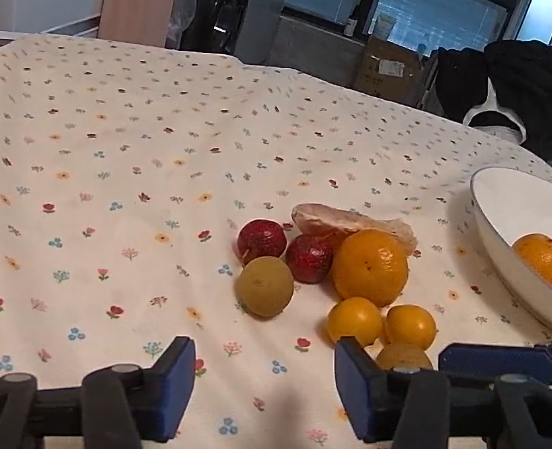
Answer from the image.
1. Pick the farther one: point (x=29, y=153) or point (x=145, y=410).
Point (x=29, y=153).
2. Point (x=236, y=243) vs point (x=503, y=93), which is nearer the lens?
Point (x=236, y=243).
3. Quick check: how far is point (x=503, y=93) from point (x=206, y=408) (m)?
Roughly 1.244m.
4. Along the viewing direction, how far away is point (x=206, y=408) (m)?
Roughly 0.178m.
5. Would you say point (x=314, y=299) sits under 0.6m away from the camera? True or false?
True.
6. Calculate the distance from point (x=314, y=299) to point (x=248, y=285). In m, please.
Roughly 0.043m.
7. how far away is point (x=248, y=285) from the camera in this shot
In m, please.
Roughly 0.221m.
